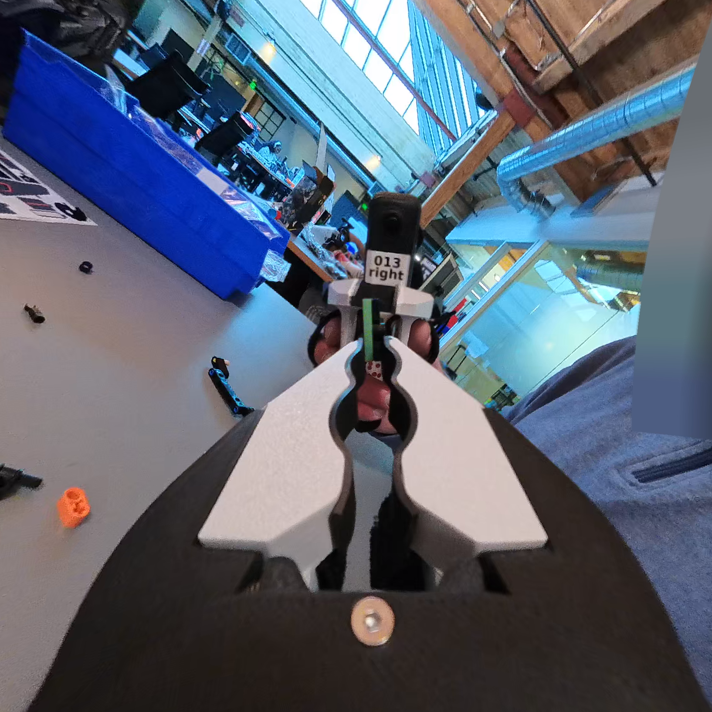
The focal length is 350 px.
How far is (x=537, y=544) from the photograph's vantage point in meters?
0.059

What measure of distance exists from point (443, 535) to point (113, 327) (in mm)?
302

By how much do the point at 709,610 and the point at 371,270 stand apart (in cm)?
30.6

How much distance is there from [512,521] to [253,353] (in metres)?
0.382

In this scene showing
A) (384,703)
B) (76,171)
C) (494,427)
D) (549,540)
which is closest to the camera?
(384,703)

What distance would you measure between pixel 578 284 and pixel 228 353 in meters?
4.465

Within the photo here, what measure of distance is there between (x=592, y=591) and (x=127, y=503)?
203 mm

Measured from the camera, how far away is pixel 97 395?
0.220m

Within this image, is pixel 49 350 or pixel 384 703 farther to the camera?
pixel 49 350

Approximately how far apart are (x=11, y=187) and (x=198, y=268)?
165 mm

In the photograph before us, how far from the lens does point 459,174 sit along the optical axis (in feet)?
12.612

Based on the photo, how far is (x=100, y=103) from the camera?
0.388 metres

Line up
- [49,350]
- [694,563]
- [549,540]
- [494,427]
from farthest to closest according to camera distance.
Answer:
[49,350], [694,563], [494,427], [549,540]

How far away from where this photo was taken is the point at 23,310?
235 mm

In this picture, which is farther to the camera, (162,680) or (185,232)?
(185,232)

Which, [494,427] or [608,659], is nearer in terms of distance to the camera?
[608,659]

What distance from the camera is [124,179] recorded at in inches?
16.44

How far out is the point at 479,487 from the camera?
7.0cm

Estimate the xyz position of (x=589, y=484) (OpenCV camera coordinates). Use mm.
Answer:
(169, 93, 237)

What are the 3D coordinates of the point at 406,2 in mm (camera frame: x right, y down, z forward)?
(665, -4437, 4711)

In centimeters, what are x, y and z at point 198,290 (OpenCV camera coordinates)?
(-18.9, -7.7, 44.4)

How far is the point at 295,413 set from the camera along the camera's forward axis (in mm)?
93

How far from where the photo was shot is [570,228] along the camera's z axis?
383.8 cm
